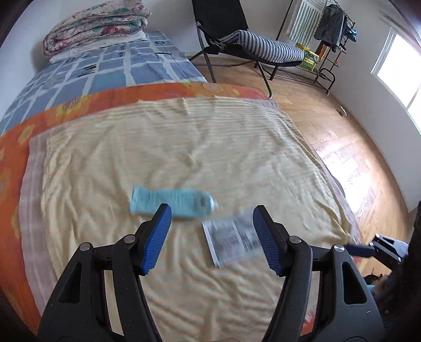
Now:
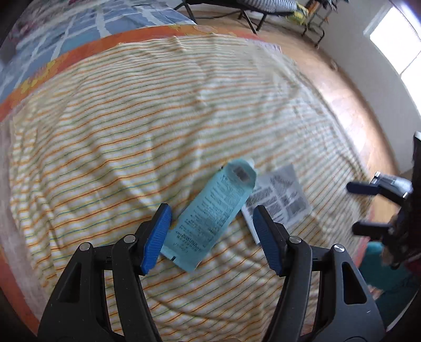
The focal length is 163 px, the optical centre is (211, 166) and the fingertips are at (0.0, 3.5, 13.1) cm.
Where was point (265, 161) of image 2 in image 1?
[233, 207]
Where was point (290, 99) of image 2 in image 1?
[272, 155]
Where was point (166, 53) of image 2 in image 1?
[174, 114]
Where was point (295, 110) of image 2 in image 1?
[274, 165]
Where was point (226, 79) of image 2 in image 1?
[216, 141]
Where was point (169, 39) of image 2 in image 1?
[178, 100]
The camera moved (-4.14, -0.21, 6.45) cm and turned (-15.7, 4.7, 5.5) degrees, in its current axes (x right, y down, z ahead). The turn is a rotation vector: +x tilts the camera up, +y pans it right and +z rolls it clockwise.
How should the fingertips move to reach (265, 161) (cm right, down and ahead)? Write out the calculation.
Match in image 1: (233, 207)
Lens distortion: small
Corrected for the turn = (233, 207) rotated by (15.7, -4.7, -5.5) degrees = (221, 160)
Disparity in x = 221 - 265 = -44 px
Pixels from centre = 221 - 211 = 10 px
Depth = (focal length * move right - pixels from centre * move ahead) / disparity = (163 * (-4.14) - 10 * 6.45) / (-44) = (-674.82 - 64.5) / (-44) = -739.32 / (-44) = 16.8 cm
Right of the camera ≈ 5.8 cm
Down from the camera ≈ -0.5 cm
From the fingertips = (right, down, depth) - fingertips = (5.8, -0.5, 16.8) - (0.0, 3.5, 13.1) = (5.8, -4.0, 3.7) cm
If I closed now, would that point be between the fingertips? no
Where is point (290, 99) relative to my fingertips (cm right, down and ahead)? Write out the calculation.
Match in image 1: (272, 155)
Lens distortion: too large to triangulate
Depth by eye ≈ 22.4 cm
Right of the camera ≈ 12.9 cm
Down from the camera ≈ -10.8 cm
From the fingertips = (right, down, depth) - fingertips = (12.9, -10.8, 22.4) - (0.0, 3.5, 13.1) = (12.9, -14.3, 9.3) cm
If I closed now, would that point be between the fingertips? no
